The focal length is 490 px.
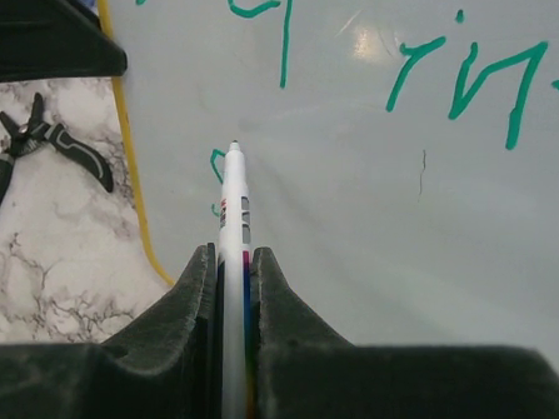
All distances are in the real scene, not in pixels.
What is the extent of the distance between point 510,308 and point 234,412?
0.425 ft

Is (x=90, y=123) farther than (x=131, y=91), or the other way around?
(x=90, y=123)

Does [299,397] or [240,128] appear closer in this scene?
[299,397]

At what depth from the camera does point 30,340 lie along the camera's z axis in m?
0.339

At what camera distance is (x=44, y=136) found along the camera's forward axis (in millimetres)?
438

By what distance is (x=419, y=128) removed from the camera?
0.537 feet

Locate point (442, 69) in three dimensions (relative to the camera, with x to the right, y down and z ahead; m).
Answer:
(0.049, -0.043, 0.149)

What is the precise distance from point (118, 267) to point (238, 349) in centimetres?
27.3

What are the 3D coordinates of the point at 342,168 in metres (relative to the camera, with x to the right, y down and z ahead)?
(0.024, -0.016, 0.190)

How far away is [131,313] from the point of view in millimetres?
334

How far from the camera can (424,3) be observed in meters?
0.142

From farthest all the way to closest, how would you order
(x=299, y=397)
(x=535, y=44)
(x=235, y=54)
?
(x=235, y=54)
(x=535, y=44)
(x=299, y=397)

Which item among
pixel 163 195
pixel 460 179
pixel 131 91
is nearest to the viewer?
pixel 460 179

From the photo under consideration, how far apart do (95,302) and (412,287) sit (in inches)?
9.25

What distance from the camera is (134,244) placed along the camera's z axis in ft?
1.190

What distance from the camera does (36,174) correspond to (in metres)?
0.421

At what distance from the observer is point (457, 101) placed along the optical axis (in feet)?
0.500

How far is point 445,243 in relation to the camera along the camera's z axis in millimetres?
183

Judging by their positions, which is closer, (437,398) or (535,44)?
(437,398)

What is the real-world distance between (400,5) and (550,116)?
2.12 inches

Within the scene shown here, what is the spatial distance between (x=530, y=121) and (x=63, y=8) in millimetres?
186

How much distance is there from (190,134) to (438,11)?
12.4 cm

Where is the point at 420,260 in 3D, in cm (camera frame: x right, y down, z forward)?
(5.5, 2.0, 19.4)
